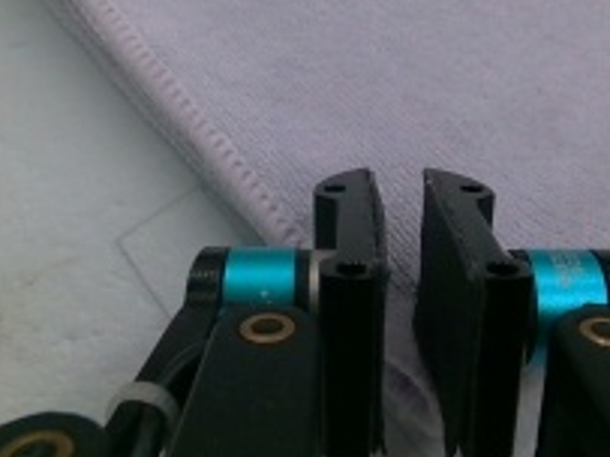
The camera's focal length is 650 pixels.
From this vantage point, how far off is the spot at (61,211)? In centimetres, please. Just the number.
13
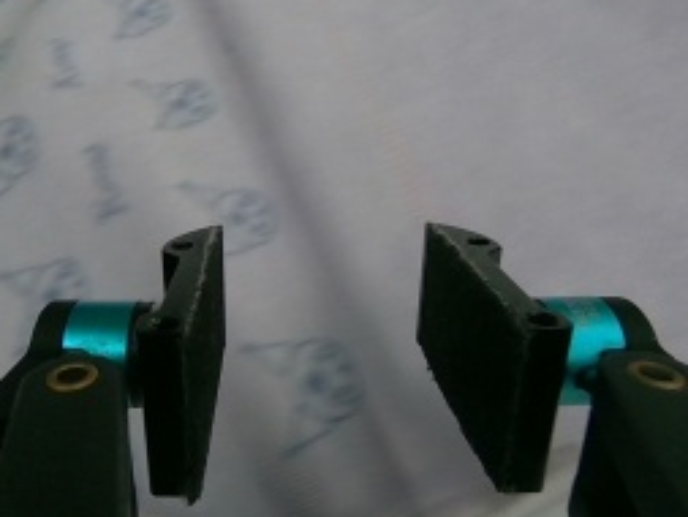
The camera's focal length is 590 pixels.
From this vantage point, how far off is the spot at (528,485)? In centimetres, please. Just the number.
8
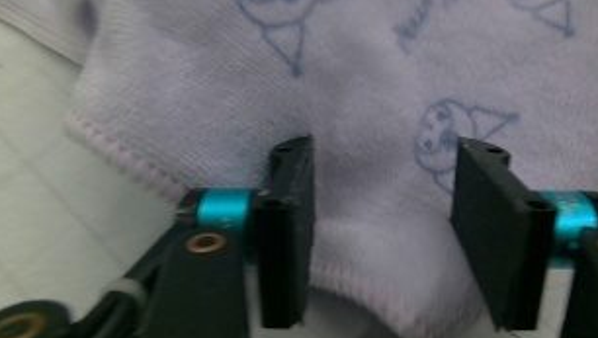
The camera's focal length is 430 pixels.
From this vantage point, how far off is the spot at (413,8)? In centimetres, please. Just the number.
12
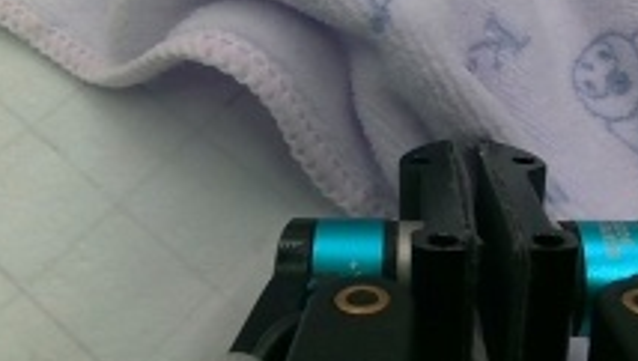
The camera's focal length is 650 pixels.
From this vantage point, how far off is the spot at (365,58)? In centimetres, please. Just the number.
11
